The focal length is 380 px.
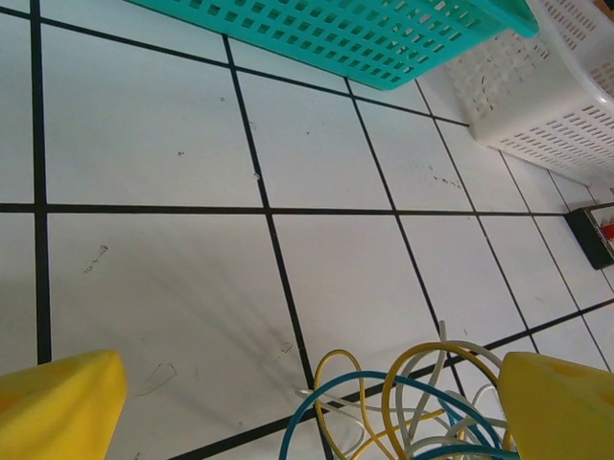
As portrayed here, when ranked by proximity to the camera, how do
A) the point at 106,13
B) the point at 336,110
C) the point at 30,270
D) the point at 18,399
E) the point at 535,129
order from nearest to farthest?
the point at 18,399, the point at 30,270, the point at 106,13, the point at 336,110, the point at 535,129

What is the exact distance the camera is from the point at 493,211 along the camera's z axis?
0.335 meters

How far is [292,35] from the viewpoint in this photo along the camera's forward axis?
24.4 cm

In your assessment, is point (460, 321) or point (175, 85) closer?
point (175, 85)

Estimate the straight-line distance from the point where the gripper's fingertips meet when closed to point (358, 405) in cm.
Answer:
10.1

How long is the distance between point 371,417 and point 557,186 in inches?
15.91

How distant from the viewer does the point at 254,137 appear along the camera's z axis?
0.219m

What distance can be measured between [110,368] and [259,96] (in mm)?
188

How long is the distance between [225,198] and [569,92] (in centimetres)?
27.4

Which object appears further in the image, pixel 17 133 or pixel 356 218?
pixel 356 218

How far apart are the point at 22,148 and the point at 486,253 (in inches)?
11.87

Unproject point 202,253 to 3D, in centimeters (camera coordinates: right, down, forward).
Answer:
(-4.6, 1.0, 17.2)

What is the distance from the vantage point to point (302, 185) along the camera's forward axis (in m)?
0.223

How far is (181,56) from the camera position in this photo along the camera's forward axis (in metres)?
0.215

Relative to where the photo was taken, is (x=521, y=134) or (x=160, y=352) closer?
(x=160, y=352)

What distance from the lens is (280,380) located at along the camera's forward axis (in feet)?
0.543

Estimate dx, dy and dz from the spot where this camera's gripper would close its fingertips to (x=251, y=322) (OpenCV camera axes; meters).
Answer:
(-0.025, 0.006, 0.076)

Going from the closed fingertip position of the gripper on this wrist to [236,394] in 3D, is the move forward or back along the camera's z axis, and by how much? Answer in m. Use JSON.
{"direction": "forward", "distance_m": 0.060}

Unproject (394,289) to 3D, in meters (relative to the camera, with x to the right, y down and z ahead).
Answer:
(0.054, 0.035, 0.227)

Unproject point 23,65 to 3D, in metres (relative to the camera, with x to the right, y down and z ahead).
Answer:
(-0.123, -0.073, 0.164)

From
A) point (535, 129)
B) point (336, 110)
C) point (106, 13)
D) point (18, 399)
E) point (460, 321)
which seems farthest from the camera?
point (535, 129)

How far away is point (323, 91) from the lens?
0.274 metres

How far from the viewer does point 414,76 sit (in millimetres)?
295

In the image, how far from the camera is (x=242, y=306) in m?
0.171

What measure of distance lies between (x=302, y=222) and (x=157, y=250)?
80 mm

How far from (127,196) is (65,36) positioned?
3.50 inches

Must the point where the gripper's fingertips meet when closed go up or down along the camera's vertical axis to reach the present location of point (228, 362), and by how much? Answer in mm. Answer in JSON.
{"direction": "down", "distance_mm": 20}
